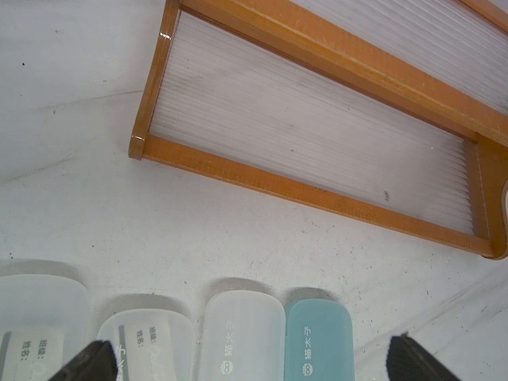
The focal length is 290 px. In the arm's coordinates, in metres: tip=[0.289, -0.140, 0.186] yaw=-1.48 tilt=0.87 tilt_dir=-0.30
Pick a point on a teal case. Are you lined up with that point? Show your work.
Teal case: at (319, 369)
Going straight down, the gripper lands at: (159, 311)
Error right in the picture ≈ 0.150 m
Error up in the picture ≈ -0.051 m
Picture right, in the arm's axes = (cos(yaw), sin(yaw)) = (cos(-1.48), sin(-1.48)) = (0.091, -0.996)
Picture up, in the arm's axes = (-sin(yaw), cos(yaw)) = (0.996, 0.091)
Move = error right * picture right + error up * picture up = 0.150 * (0.091, -0.996) + (-0.051) * (0.996, 0.091) = (-0.037, -0.154) m
Target = tip + move = (0.289, -0.140) + (-0.037, -0.154) = (0.252, -0.294) m
Length of the move = sqrt((-0.037)^2 + (-0.154)^2) = 0.158 m
Lined up (within 0.02 m)? 0.158 >= 0.02, so no
